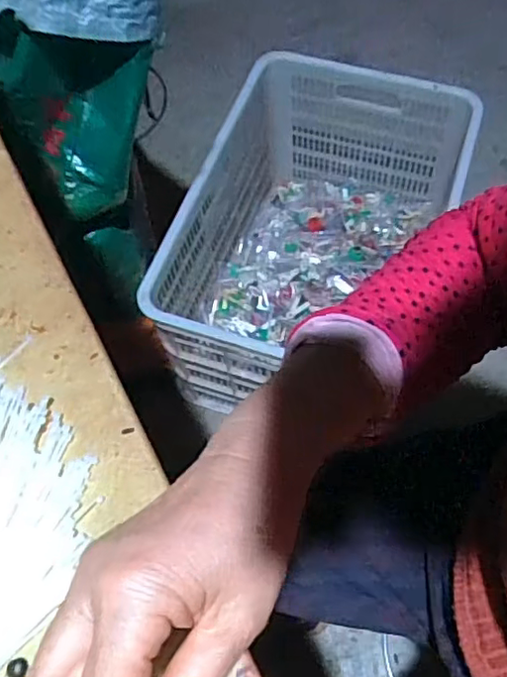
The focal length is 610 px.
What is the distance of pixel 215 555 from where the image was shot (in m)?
0.212

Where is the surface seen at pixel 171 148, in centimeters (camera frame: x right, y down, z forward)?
(-19.3, -45.2, 150.9)

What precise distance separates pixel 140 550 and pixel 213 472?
0.042m

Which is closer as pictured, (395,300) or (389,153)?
(395,300)

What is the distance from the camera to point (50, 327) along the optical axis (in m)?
0.414

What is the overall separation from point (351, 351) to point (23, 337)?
9.12 inches

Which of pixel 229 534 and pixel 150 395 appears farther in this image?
pixel 150 395

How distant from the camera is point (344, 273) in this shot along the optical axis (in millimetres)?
1076

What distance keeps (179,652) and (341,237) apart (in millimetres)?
1012

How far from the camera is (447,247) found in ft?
1.144

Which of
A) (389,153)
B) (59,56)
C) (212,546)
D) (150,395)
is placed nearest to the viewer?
(212,546)

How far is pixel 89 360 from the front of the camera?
398 millimetres

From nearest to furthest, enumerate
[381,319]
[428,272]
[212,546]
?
[212,546] → [381,319] → [428,272]

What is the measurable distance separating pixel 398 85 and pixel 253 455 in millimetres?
1025

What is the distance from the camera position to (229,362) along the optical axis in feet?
3.156

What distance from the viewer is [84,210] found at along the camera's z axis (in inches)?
31.35

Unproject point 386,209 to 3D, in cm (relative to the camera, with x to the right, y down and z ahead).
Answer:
(28.6, -27.2, 131.0)

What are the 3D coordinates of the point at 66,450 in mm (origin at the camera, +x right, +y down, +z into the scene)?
(-112, 68, 370)

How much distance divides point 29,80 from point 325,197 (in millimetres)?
708

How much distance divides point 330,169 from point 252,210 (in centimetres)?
19.5

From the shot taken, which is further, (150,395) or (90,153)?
(150,395)

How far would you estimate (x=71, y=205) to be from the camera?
0.786m

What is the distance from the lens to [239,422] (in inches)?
10.33
